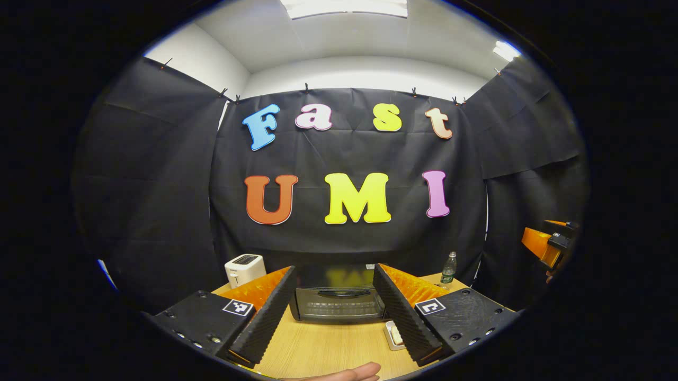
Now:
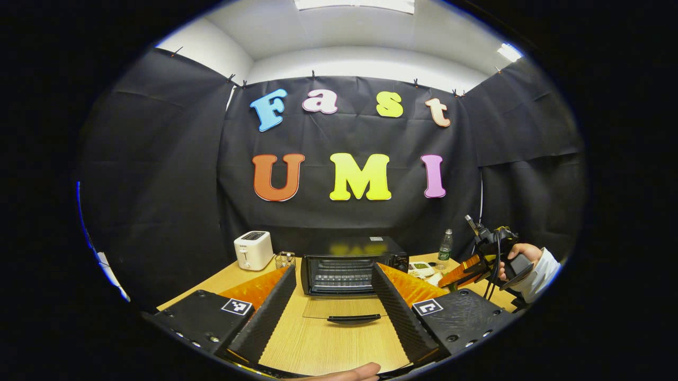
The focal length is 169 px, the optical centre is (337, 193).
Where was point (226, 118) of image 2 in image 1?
[218, 136]
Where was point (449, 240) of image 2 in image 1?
[453, 263]
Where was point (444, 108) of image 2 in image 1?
[444, 118]
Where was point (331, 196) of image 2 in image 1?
[327, 219]
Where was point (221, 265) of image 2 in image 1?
[215, 285]
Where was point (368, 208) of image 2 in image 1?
[366, 231]
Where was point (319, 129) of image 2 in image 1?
[312, 147]
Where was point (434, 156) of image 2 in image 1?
[436, 172]
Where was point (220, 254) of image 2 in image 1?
[213, 274]
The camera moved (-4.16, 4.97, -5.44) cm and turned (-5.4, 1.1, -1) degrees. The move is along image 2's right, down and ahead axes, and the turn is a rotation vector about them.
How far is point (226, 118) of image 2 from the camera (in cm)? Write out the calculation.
Match in image 1: (218, 136)
Lens distortion: too large to triangulate
Estimated depth ~ 84.3 cm
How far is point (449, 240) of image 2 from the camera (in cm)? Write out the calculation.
Match in image 1: (453, 263)
Lens distortion: too large to triangulate
Estimated depth ~ 57.2 cm
